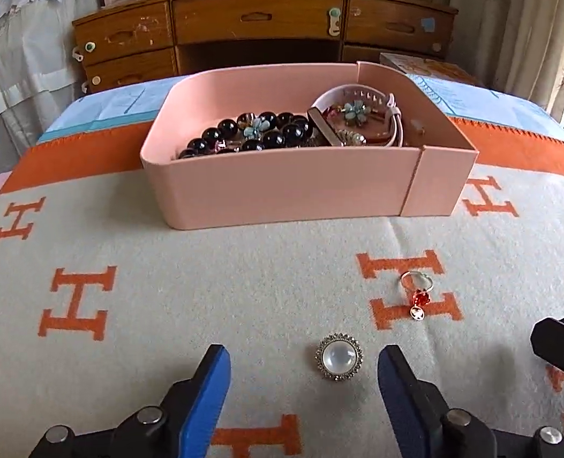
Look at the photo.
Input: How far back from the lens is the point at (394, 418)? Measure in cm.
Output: 8.4
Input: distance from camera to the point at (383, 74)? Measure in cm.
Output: 23.7
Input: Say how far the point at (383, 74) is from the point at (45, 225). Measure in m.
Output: 0.277
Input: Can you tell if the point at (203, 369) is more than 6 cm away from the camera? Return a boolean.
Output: true
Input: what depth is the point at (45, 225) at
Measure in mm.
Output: 189
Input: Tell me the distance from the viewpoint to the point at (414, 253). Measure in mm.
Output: 167
